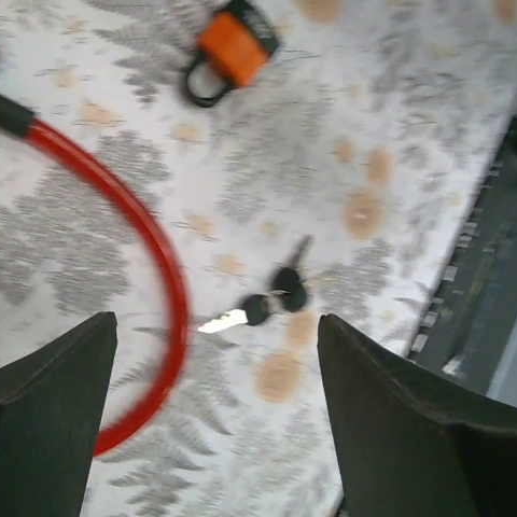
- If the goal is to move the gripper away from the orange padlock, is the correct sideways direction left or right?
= left
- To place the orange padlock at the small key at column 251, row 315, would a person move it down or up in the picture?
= down
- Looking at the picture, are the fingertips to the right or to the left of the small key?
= left
